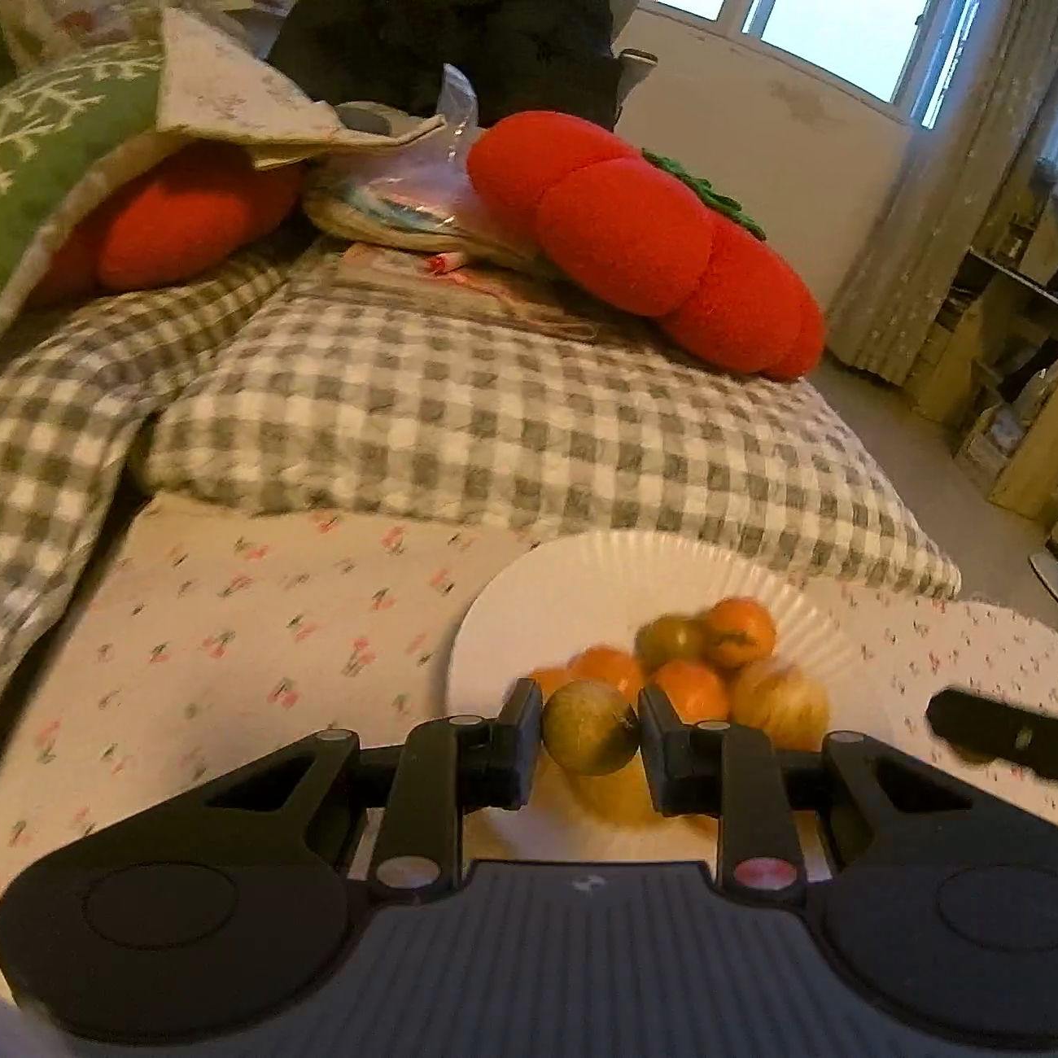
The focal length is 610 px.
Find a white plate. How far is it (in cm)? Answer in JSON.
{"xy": [576, 592], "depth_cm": 29.4}
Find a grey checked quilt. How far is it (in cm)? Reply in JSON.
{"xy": [351, 402], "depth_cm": 31.0}
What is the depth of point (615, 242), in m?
0.377
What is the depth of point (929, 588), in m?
0.452
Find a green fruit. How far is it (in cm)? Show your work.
Pixel: (590, 721)
Opposite edges: (590, 679), (590, 775)
Size in the image = 775 - 679 = 96 px
Real size ~ 2.4 cm
Depth = focal length * real size / size in the image = 610 * 2.4 / 96 = 15.2 cm
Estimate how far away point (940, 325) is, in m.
1.939
